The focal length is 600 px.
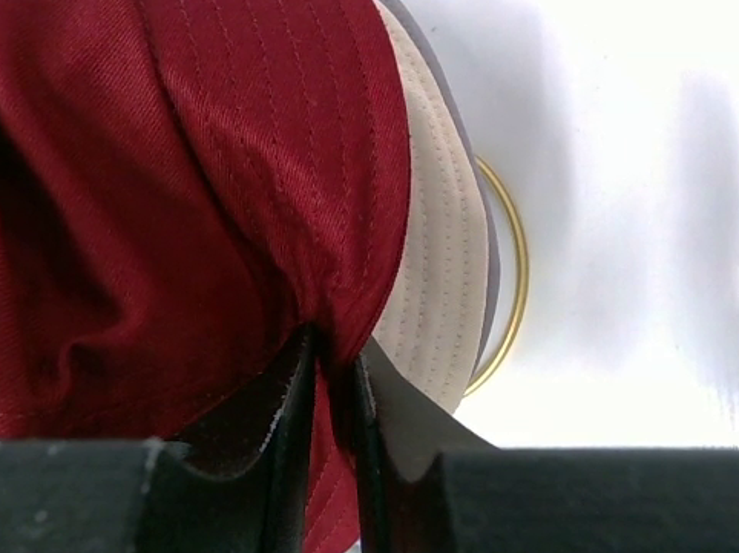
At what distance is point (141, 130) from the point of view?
0.117 metres

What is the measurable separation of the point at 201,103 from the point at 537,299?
0.188m

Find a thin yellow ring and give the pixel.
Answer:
[522,276]

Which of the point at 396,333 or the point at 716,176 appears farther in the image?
the point at 716,176

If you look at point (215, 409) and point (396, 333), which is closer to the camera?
point (215, 409)

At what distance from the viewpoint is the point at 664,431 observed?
0.760 ft

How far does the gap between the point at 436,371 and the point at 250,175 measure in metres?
0.075

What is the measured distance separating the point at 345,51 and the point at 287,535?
0.093m

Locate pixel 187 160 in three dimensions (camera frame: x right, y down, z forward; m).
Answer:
(-0.037, -0.024, 0.121)

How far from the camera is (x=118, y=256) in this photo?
115mm

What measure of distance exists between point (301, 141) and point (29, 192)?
0.054 meters

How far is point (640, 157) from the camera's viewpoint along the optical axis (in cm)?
23.3

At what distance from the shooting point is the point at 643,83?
232mm

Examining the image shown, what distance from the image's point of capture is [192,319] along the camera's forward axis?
4.79 inches

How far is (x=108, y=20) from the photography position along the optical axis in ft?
0.373

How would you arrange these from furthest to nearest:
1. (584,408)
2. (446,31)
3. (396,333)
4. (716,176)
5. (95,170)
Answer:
(446,31) → (584,408) → (716,176) → (396,333) → (95,170)

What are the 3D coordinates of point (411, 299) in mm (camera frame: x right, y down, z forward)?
(11, 6, 158)

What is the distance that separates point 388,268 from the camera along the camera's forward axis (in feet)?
0.402
